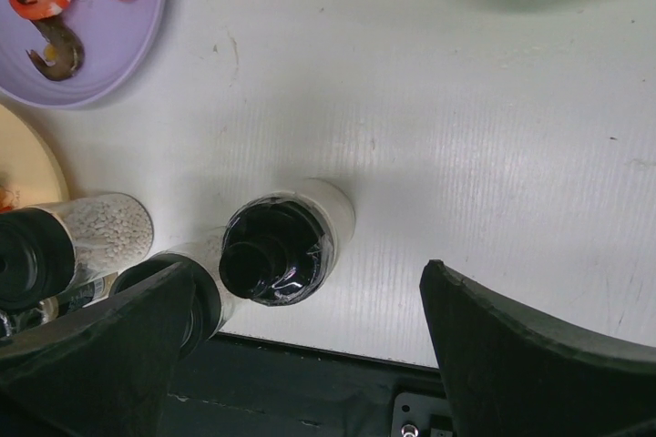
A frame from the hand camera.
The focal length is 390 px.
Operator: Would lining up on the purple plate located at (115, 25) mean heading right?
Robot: no
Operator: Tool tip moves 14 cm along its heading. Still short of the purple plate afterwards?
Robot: yes
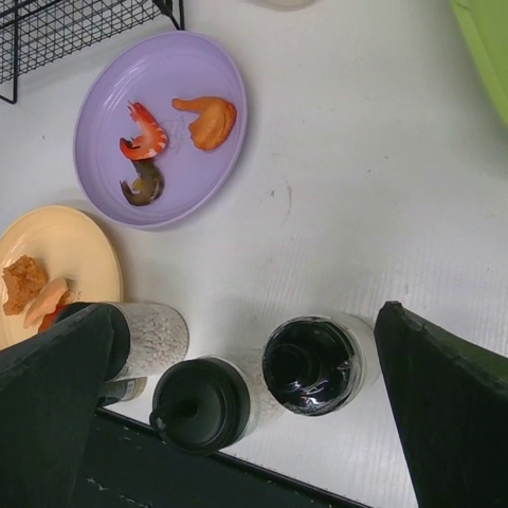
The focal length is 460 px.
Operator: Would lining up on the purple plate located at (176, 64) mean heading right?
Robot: no
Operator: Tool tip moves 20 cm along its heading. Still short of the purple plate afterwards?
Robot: yes
